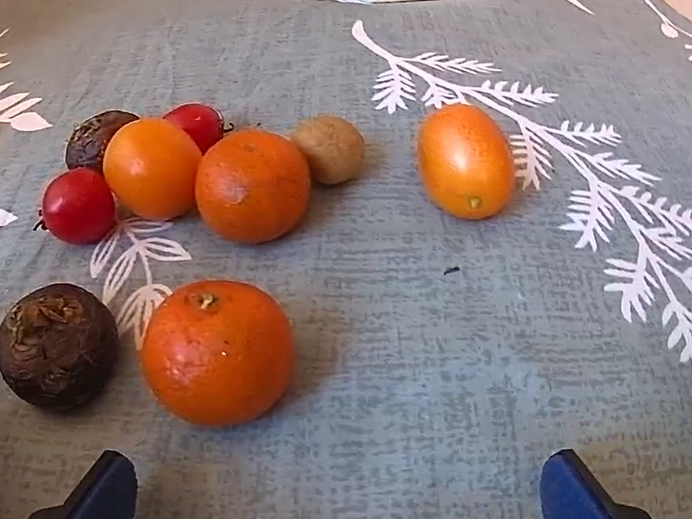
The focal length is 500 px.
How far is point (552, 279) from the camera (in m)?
0.157
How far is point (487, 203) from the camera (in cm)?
16.1
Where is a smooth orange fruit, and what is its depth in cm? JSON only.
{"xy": [217, 342], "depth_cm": 11.4}
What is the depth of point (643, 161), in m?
0.196
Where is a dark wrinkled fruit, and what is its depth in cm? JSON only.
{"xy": [59, 342], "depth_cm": 13.0}
